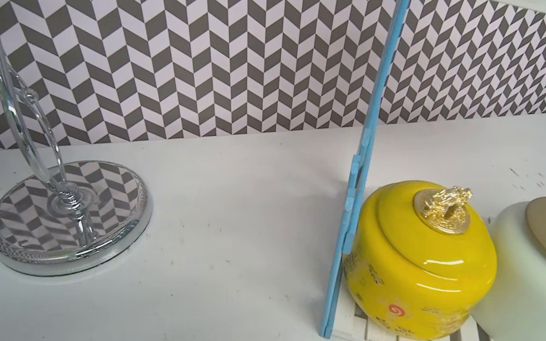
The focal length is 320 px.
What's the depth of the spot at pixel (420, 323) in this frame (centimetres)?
Close to 26.3 centimetres.

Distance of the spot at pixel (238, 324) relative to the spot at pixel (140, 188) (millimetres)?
That's roughly 195 millimetres.

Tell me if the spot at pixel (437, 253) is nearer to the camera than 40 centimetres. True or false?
True

